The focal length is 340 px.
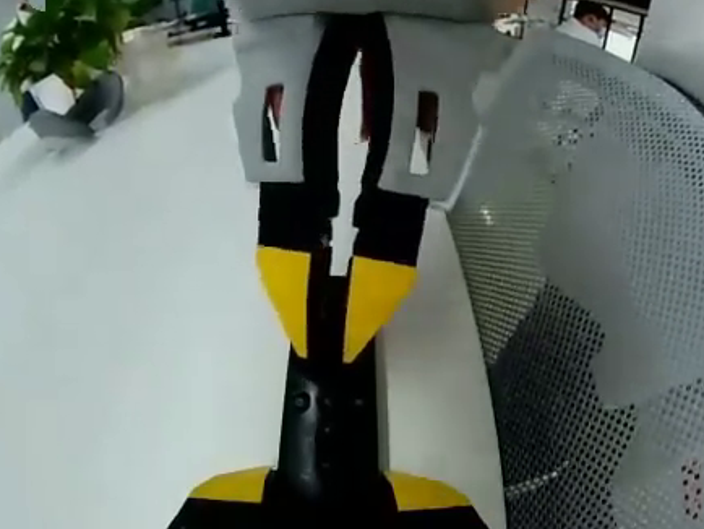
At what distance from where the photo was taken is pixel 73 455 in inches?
4.15

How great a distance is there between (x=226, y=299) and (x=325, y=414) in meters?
0.090

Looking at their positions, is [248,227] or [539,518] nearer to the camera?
[539,518]

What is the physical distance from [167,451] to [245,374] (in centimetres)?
5.2

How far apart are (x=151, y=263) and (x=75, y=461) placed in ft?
0.433

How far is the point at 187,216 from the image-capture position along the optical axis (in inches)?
9.09

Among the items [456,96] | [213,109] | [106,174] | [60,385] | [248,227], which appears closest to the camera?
[456,96]

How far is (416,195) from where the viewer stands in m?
0.110

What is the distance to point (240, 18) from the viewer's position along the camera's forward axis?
9.2cm

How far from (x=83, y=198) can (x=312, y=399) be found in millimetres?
310

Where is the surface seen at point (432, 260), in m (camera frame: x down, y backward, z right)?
(-0.003, -0.204, 0.049)

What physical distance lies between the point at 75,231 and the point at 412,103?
284mm

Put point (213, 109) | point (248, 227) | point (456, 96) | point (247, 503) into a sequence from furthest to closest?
point (213, 109)
point (248, 227)
point (456, 96)
point (247, 503)

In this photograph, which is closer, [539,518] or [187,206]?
[539,518]

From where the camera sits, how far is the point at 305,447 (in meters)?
0.112

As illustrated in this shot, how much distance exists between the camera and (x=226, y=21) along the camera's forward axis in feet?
4.576

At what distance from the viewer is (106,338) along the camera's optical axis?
155 mm

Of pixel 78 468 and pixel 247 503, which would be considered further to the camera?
pixel 78 468

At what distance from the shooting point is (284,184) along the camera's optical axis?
0.379 ft

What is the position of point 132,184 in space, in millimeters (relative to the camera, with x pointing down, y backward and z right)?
(-82, -271, -205)

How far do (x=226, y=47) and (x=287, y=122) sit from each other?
104.8cm

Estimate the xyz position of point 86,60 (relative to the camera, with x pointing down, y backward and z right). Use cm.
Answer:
(-34.5, -35.3, -41.2)

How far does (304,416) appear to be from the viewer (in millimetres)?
121
